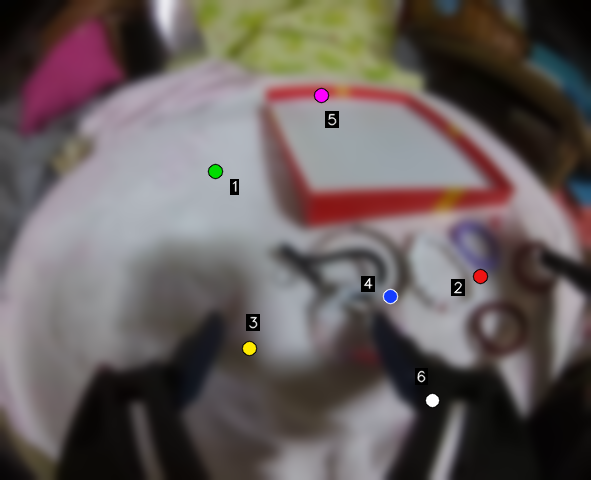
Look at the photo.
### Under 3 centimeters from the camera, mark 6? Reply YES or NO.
NO

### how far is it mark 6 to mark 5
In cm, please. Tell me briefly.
The distance separating mark 6 and mark 5 is roughly 38.8 centimeters.

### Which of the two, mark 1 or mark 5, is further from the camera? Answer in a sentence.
Measured from the camera, the farther of mark 1 and mark 5 is mark 5.

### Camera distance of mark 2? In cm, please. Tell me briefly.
Measured from the camera, mark 2 is 13.7 centimeters away.

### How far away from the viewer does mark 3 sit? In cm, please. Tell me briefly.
The camera depth at mark 3 is 11.7 centimeters.

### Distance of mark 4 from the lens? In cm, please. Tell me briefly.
By my estimate, mark 4 is 13.1 centimeters from the camera.

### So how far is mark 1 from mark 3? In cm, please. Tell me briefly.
Straight-line distance, mark 1 to mark 3: 17.0 centimeters.

